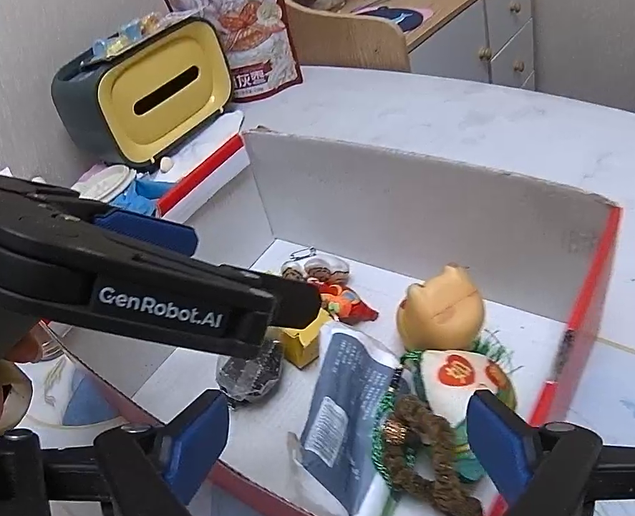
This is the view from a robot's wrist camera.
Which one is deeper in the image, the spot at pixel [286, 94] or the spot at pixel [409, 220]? spot at pixel [286, 94]
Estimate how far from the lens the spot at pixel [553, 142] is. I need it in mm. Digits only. 478
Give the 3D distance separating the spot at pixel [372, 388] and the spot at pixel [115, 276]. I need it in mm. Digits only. 192
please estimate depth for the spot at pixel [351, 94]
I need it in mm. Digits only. 642
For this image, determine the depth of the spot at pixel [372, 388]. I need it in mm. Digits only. 289
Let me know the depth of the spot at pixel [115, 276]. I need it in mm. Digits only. 129
